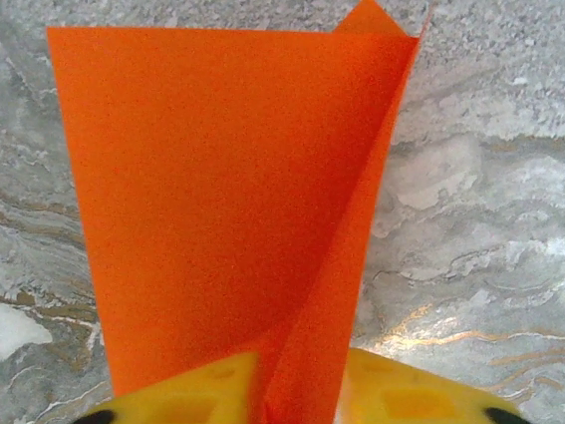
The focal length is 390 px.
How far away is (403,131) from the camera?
101 mm

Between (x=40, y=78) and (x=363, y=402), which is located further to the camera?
(x=40, y=78)

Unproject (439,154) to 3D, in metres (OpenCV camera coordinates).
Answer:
(0.042, -0.015, 0.102)

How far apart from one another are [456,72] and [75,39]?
0.098m

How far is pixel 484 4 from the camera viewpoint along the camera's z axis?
0.095 metres

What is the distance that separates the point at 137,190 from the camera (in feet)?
0.335

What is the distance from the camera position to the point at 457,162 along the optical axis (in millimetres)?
102

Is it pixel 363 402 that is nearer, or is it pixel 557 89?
pixel 363 402

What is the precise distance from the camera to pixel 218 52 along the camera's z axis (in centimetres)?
9.5

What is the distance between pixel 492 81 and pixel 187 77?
77 mm

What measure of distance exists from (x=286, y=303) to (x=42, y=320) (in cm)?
7.5

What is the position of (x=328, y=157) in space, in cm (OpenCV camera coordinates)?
(1.1, -1.4, 9.7)

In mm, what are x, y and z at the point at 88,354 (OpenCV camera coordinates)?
(-59, 44, 119)

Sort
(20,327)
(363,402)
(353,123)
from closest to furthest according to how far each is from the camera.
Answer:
1. (363,402)
2. (353,123)
3. (20,327)

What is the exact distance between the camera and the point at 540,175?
0.100 metres

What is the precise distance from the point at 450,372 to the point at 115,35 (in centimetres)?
13.0

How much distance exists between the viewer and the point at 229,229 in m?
0.102

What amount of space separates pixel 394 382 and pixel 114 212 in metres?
0.080

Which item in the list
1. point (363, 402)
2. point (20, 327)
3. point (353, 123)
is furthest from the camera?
point (20, 327)

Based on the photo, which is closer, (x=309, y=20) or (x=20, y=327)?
(x=309, y=20)

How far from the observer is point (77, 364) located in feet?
0.394

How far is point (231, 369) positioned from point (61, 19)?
9.8 cm

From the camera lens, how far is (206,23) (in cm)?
10.1
